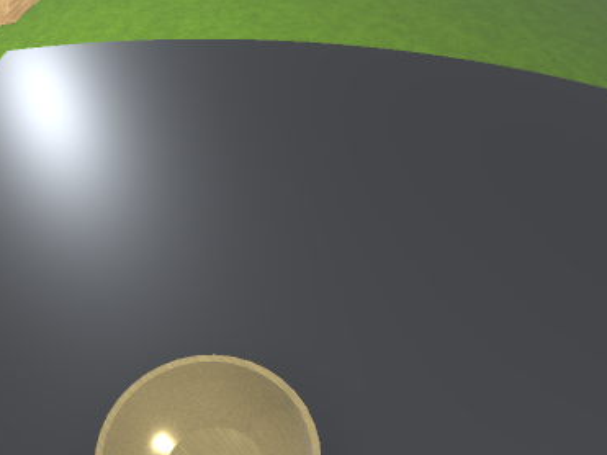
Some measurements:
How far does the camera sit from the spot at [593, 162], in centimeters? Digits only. 33.9
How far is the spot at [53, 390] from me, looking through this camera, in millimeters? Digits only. 224
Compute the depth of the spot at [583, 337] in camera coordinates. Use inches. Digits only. 9.7
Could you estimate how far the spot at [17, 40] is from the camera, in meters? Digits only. 1.927
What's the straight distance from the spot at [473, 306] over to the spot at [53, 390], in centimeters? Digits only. 21.7
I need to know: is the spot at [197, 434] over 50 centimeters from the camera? No.
